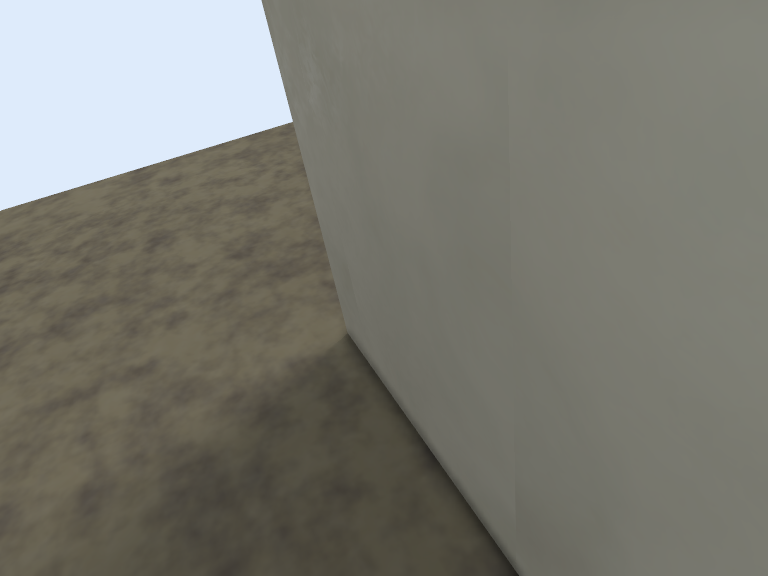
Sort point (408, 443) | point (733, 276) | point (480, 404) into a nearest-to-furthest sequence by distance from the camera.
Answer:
point (733, 276), point (480, 404), point (408, 443)

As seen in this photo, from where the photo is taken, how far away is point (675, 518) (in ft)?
1.30

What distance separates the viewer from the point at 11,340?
153.6cm

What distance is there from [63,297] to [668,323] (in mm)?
1816

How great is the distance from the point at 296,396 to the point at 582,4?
1.01 meters

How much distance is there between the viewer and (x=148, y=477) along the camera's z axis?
106.0 centimetres

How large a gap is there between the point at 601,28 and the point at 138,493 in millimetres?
1099

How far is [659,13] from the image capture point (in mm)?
258

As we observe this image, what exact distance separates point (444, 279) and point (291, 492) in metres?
0.58

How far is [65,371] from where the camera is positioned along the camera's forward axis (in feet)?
4.52

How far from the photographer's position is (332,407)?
44.65 inches

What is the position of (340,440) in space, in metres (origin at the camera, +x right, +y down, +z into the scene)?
(-0.087, 0.306, 1.060)

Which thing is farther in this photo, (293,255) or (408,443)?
(293,255)

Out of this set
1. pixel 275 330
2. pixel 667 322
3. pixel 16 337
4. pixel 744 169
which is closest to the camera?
pixel 744 169

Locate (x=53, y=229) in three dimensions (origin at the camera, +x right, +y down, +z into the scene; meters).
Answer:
(-1.341, -0.237, 2.141)

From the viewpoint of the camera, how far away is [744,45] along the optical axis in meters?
0.23

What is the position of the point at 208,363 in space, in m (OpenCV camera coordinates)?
(-0.437, 0.188, 1.315)

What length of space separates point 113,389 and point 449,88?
1179mm

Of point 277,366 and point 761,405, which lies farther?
point 277,366

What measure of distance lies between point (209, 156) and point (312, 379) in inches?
68.28

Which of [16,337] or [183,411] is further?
[16,337]

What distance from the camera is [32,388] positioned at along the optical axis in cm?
134.4

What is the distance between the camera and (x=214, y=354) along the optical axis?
4.397 ft
